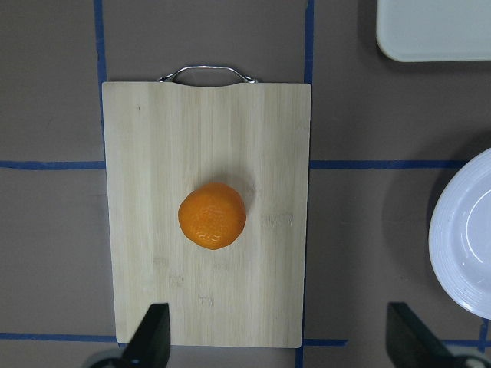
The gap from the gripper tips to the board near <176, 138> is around 29.9 cm.
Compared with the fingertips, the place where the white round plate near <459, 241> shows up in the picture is higher.
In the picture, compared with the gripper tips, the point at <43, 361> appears lower.
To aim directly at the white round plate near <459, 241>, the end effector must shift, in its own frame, down.
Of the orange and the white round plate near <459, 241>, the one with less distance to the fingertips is the orange.
